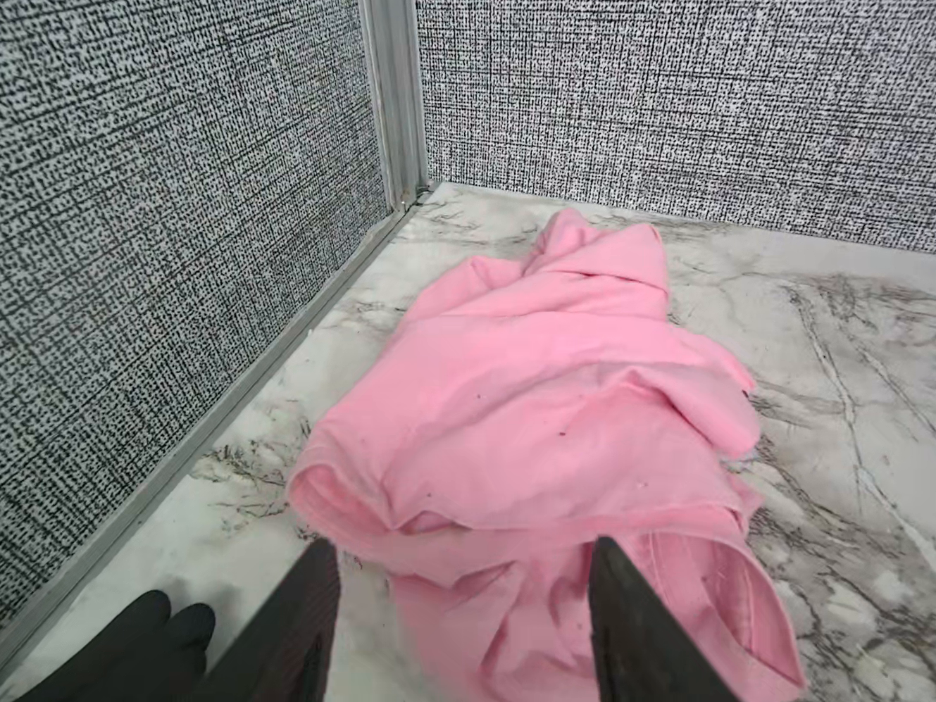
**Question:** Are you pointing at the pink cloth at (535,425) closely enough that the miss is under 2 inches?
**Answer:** no

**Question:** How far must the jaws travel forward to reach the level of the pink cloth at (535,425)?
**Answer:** 123 millimeters

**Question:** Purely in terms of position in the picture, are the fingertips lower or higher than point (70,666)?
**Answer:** higher

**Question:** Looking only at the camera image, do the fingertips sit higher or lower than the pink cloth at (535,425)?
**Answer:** lower

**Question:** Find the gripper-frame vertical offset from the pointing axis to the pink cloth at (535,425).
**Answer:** down 74 millimeters

